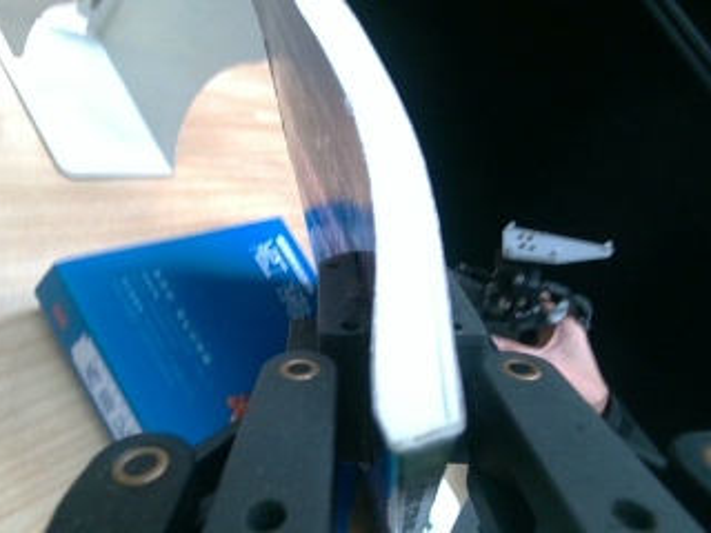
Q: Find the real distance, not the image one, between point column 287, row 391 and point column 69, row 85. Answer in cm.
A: About 34.5 cm.
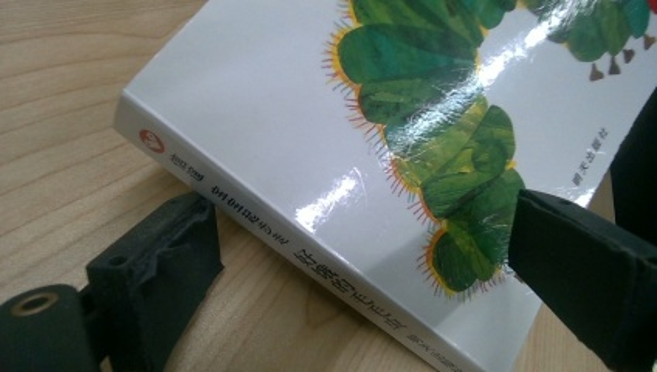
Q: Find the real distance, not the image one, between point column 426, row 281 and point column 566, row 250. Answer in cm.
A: About 3.3 cm.
